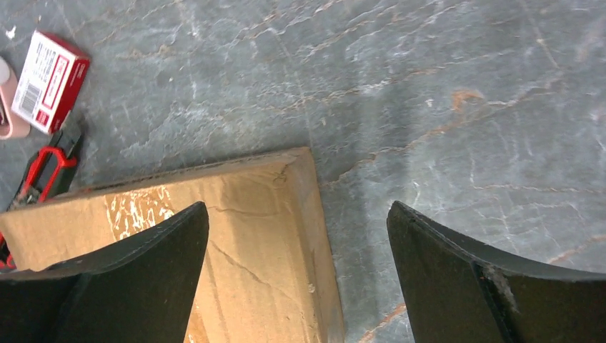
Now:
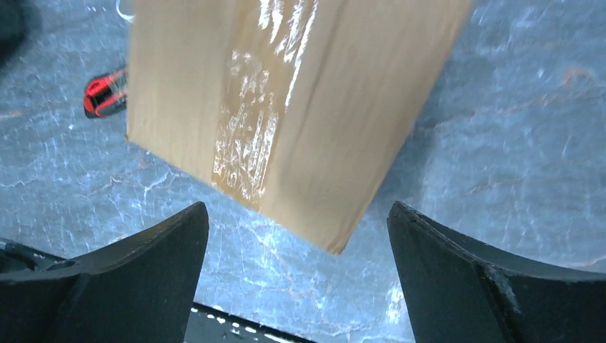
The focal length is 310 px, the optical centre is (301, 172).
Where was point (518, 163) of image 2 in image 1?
[431, 199]
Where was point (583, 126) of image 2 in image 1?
[484, 149]
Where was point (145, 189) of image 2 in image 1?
hidden
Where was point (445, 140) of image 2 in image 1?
[353, 189]
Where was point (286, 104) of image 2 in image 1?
hidden
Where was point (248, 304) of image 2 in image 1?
out of view
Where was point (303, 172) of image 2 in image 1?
hidden
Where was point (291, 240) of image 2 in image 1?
hidden
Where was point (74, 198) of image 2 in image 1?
out of view
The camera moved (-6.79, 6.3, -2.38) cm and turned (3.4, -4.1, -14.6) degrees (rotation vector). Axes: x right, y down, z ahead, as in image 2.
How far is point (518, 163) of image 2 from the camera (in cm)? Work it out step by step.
Same point in image 1: (431, 199)
Lens distortion: small
Without the rotation = (431, 199) rotated by (-3.4, 4.1, 14.6) degrees = (445, 255)
Disparity in y = 255 − 163 = 92 px
Pixels from centre = 255 − 172 = 83 px
Depth = (focal length × move down − pixels from centre × move ahead) / disparity = (310 × 6.3 − 83 × (-2.38)) / 92 = (1953 − (-197.54)) / 92 = 2150.54 / 92 = 23.4 cm
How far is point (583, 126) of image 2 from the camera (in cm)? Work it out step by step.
Same point in image 1: (484, 149)
Lens distortion: small
Without the rotation = (484, 149) rotated by (-3.4, 4.1, 14.6) degrees = (513, 219)
Disparity in y = 219 − 126 = 93 px
Pixels from centre = 219 − 172 = 47 px
Depth = (focal length × move down − pixels from centre × move ahead) / disparity = (310 × 6.3 − 47 × (-2.38)) / 93 = (1953 − (-111.86)) / 93 = 2064.86 / 93 = 22.2 cm
